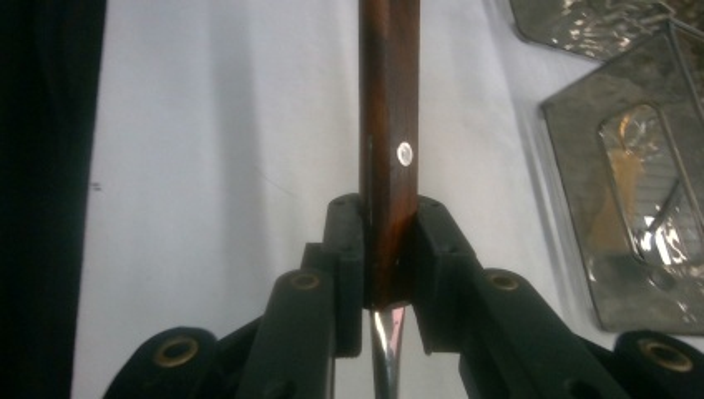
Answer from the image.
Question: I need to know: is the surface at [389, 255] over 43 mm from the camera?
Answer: Yes

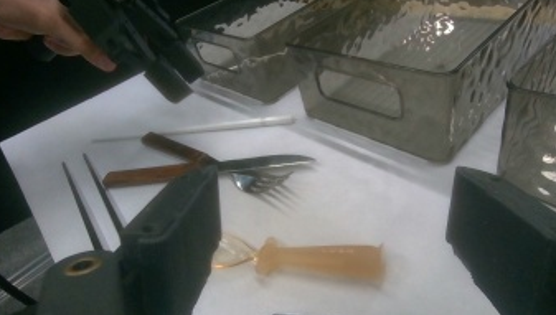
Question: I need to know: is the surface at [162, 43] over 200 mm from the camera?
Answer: Yes

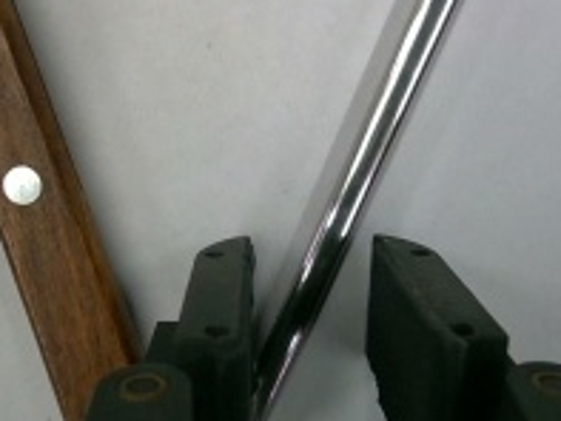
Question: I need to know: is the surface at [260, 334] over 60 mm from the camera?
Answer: Yes

